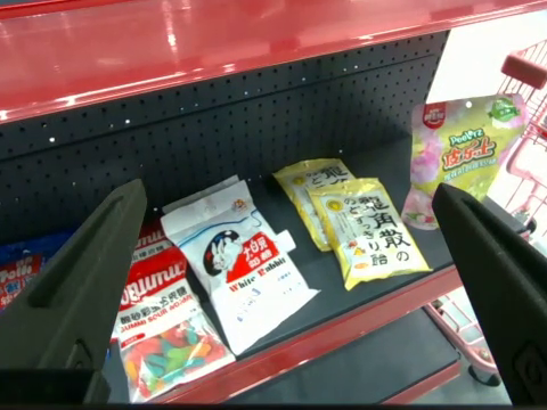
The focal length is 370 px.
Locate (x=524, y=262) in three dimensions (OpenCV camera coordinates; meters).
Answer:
(0.064, 0.015, 0.096)

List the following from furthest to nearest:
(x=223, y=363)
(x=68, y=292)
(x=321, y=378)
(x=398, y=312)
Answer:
(x=321, y=378)
(x=398, y=312)
(x=223, y=363)
(x=68, y=292)

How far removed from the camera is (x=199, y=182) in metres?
0.626

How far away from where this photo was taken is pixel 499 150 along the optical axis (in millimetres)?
549

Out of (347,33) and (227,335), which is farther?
(227,335)

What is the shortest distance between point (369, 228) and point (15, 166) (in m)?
0.504

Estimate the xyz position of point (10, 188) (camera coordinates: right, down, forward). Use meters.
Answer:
(-0.355, -0.022, 0.494)

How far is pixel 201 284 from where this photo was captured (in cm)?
51.4

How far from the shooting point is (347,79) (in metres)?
0.630

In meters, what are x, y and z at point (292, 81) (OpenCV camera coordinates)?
(0.029, -0.192, 0.586)

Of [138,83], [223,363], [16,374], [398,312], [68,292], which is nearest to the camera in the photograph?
[16,374]

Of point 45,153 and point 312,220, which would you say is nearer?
point 45,153

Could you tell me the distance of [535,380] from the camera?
0.266 feet

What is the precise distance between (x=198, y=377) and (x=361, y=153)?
0.502m

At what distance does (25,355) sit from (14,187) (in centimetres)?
53.0

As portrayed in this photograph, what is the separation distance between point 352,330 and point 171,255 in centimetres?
27.6

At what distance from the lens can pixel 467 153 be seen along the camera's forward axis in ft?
1.773

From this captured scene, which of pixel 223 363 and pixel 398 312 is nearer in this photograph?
pixel 223 363

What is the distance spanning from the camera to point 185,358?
44.5 cm

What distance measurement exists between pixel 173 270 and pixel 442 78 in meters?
0.615

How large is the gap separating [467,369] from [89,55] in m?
1.089

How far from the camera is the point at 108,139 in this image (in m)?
0.514

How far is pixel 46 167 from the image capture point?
1.638 feet
